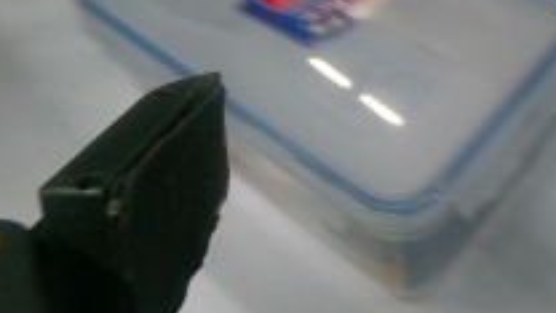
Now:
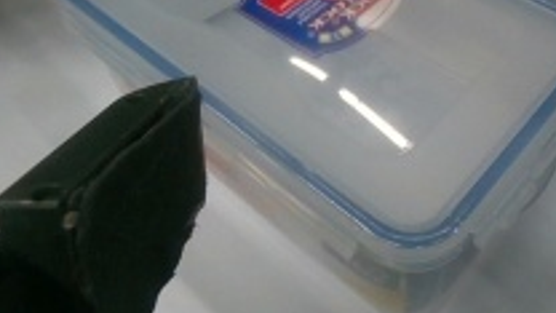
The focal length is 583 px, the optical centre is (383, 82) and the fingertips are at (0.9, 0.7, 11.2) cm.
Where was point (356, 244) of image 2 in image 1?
[346, 216]
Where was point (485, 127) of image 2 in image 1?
[469, 103]
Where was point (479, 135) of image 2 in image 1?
[464, 110]
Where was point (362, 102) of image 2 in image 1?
[353, 86]
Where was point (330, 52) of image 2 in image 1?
[323, 42]
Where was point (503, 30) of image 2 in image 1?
[490, 13]
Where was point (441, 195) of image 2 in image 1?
[427, 168]
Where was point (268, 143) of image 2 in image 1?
[265, 127]
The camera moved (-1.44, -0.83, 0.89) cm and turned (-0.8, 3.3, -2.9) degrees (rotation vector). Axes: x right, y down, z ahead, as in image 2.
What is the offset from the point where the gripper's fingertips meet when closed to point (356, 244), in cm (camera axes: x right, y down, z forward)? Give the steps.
In image 1: (346, 216)
Lens distortion: small
Corrected for the turn = (346, 216) rotated by (0.8, -3.3, 2.9) degrees = (306, 205)
Parallax in x = 306 − 356 = -50 px
Pixels from centre = 306 − 383 = -77 px
Depth = (focal length × move right − pixels from centre × move ahead) ÷ parallax = (583 × (-1.44) − (-77) × 0.89) ÷ (-50) = (-839.52 − (-68.53)) ÷ (-50) = -770.99 ÷ (-50) = 15.4 cm
Right of the camera = (x − centre x) × depth ÷ focal length = (356 − 383) × 15.4 ÷ 583 = -0.7 cm
Down from the camera = (y − centre y) × depth ÷ focal length = (244 − 82) × 15.4 ÷ 583 = 4.3 cm
Offset = (right, down, depth) − fingertips = (-0.7, 4.3, 15.4) − (0.9, 0.7, 11.2) = (-1.6, 3.6, 4.2) cm
Between the fingers? no
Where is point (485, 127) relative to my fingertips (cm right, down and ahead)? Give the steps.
In image 1: (469, 103)
Lens distortion: small
Corrected for the turn = (469, 103) rotated by (0.8, -3.3, 2.9) degrees = (434, 98)
Parallax in x = 434 − 485 = -51 px
Pixels from centre = 434 − 383 = 51 px
Depth = (focal length × move right − pixels from centre × move ahead) ÷ parallax = (583 × (-1.44) − 51 × 0.89) ÷ (-51) = (-839.52 − 45.39) ÷ (-51) = -884.91 ÷ (-51) = 17.4 cm
Right of the camera = (x − centre x) × depth ÷ focal length = (485 − 383) × 17.4 ÷ 583 = 3.0 cm
Down from the camera = (y − centre y) × depth ÷ focal length = (127 − 82) × 17.4 ÷ 583 = 1.3 cm
Offset = (right, down, depth) − fingertips = (3.0, 1.3, 17.4) − (0.9, 0.7, 11.2) = (2.1, 0.6, 6.2) cm
Between the fingers? no
